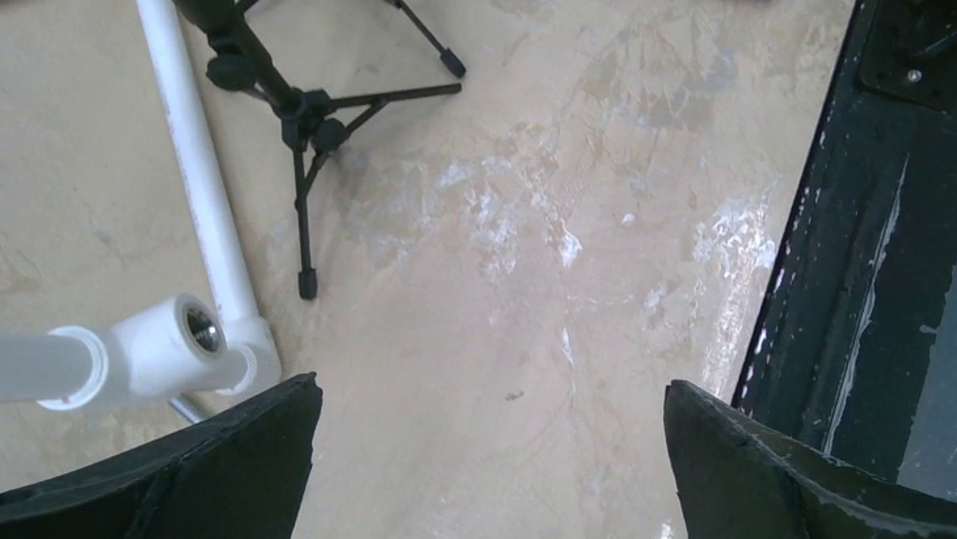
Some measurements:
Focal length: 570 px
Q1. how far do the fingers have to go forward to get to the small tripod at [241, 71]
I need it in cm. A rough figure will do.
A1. 18

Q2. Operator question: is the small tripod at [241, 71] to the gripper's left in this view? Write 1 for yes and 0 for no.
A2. 1

